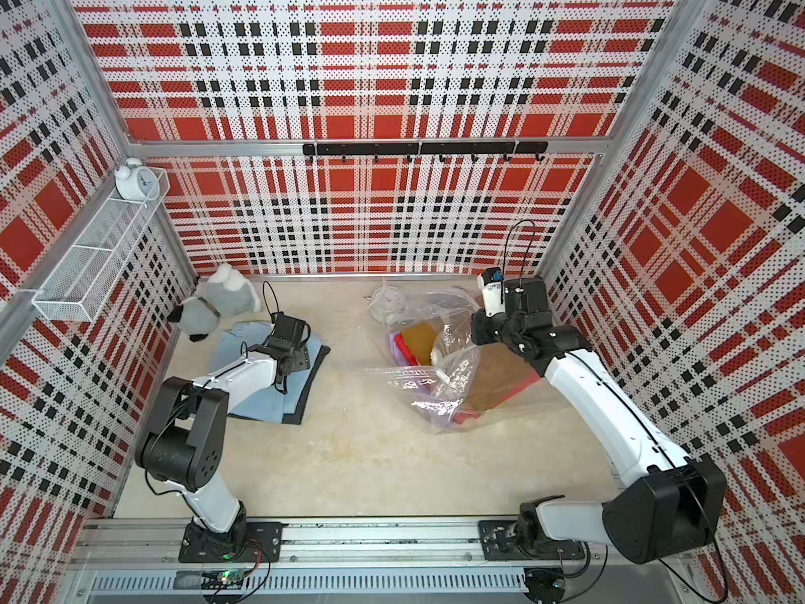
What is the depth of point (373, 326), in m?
1.121
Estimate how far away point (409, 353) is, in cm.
98.7
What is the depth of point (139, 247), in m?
0.991
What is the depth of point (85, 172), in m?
0.792
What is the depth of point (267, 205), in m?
1.076
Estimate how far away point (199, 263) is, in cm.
123.2
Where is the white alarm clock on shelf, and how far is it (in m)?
(135, 181), 0.811 m
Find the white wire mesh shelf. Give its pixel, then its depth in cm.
(78, 289), 69.8 cm
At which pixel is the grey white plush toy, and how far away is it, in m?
(228, 291), 1.078 m
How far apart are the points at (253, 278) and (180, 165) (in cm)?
43.9
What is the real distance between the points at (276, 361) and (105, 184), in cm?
59.2
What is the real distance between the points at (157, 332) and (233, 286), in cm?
26.3
